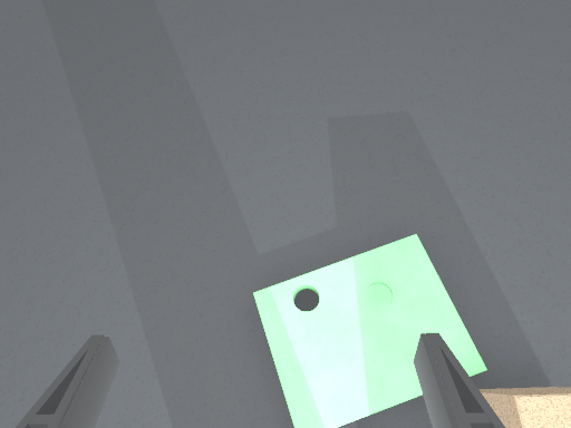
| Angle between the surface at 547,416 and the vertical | 90° |
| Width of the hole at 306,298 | 2 cm |
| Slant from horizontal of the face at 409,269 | 0° |
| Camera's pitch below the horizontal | 66° |
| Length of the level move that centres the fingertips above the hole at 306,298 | 5 cm |
